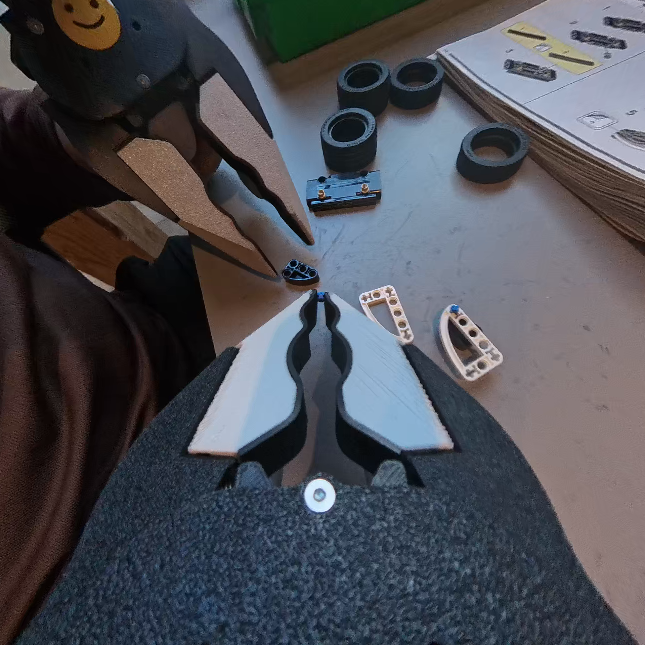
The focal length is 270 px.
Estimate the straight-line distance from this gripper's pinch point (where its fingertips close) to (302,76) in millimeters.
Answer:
261

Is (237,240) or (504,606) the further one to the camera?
(237,240)

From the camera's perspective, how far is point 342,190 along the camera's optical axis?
0.204 m

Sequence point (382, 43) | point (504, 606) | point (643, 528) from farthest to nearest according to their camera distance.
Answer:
point (382, 43), point (643, 528), point (504, 606)

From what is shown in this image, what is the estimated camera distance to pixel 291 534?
0.152 ft

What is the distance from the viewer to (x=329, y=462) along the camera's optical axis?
0.494 ft

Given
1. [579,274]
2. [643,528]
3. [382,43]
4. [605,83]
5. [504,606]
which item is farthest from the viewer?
[382,43]

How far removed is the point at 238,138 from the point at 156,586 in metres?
0.185

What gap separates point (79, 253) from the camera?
732 mm

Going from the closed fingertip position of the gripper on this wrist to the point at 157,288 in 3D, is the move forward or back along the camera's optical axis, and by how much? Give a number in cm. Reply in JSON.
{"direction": "forward", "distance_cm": 17.9}

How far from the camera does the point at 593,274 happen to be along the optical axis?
0.160 metres

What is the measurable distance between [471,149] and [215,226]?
7.08 inches

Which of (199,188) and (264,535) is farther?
(199,188)

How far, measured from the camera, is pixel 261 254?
0.559 feet

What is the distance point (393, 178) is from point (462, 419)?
19.5cm

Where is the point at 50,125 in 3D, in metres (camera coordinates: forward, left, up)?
(0.207, 0.208, 0.151)

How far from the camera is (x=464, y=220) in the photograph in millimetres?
187

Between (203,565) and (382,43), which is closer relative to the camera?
(203,565)

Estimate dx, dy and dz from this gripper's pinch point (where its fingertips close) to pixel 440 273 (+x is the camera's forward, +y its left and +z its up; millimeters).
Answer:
(24, -78, 18)

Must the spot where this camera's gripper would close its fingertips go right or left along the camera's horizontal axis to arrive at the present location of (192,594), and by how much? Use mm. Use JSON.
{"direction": "left", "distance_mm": 19}

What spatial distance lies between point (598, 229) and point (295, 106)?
0.262 metres

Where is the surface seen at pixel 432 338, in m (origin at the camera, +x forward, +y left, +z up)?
(0.164, -0.067, -0.010)

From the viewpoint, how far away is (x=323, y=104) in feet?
0.824

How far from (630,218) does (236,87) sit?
9.30 inches

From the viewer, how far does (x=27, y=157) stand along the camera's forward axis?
231 millimetres

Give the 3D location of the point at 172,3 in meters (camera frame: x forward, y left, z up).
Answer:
(0.132, 0.073, 0.156)

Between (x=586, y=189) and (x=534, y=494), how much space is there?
0.206 metres
